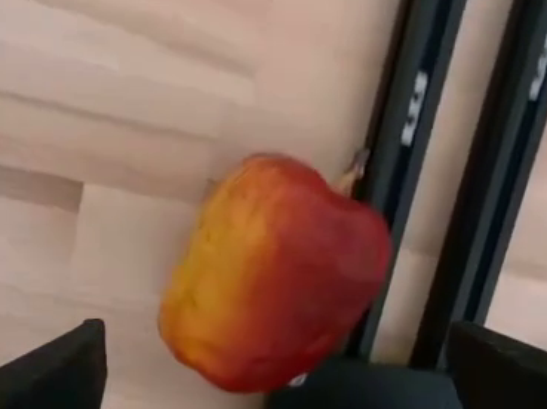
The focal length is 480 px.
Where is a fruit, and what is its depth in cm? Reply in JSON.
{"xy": [277, 280], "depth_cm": 15.0}
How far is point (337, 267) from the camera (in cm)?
15.1
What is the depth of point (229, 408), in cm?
23.3
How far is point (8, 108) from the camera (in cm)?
18.9
